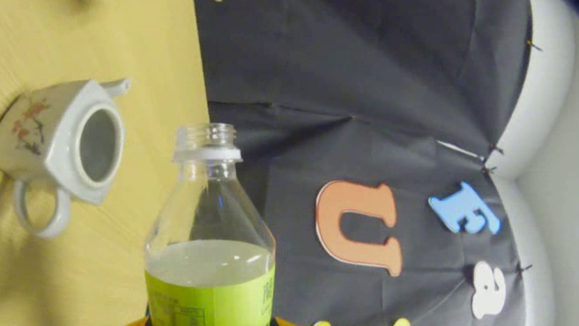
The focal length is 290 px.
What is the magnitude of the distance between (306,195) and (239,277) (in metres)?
0.762

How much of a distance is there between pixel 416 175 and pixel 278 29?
0.812 metres

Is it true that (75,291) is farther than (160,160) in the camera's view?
No

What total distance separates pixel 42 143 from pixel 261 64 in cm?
94.4

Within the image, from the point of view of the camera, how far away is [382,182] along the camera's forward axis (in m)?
1.000

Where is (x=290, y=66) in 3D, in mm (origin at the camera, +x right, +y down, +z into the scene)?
(20, -394, 975)

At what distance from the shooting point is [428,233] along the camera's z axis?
2.993 ft

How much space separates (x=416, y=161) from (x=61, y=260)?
4.097ft

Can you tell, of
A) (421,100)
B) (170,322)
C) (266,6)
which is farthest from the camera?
(421,100)

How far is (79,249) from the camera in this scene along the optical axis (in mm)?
203

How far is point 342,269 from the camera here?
0.712m

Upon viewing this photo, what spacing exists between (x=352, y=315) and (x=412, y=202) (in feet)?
1.794

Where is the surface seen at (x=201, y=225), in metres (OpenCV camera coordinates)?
(-0.032, 0.026, 0.098)

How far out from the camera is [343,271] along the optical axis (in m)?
0.707

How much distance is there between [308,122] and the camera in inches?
42.60

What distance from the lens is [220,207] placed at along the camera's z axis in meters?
0.104

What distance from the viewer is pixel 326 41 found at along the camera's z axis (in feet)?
3.066

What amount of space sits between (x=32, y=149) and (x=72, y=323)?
210mm

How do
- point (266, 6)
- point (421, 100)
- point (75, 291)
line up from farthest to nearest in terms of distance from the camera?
1. point (421, 100)
2. point (266, 6)
3. point (75, 291)

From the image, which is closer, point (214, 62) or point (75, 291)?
point (75, 291)

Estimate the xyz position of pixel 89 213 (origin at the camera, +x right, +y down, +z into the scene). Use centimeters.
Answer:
(-19.9, 5.4, 22.8)

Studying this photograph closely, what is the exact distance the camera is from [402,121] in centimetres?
119.5

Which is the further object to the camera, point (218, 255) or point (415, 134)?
point (415, 134)
